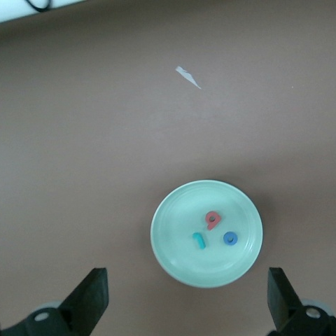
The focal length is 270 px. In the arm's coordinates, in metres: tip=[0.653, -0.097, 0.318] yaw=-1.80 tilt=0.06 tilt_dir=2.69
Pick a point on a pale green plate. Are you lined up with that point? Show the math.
Pale green plate: at (168, 218)
Where the gripper would land: (202, 180)
Error right in the image ~ -0.064 m
Error up in the image ~ -0.069 m
Image right, in the arm's axes = (cos(yaw), sin(yaw)) = (cos(-1.80), sin(-1.80)) = (-0.227, -0.974)
Image up, in the arm's axes = (-sin(yaw), cos(yaw)) = (0.974, -0.227)
Move = error right * image right + error up * image up = -0.064 * (-0.227, -0.974) + (-0.069) * (0.974, -0.227) = (-0.053, 0.078) m
Goal = tip + move = (0.653, -0.097) + (-0.053, 0.078) = (0.600, -0.019) m
Length of the move = sqrt((-0.053)**2 + 0.078**2) = 0.094 m
Lined up (within 0.02 m)? 0.094 >= 0.02, so no
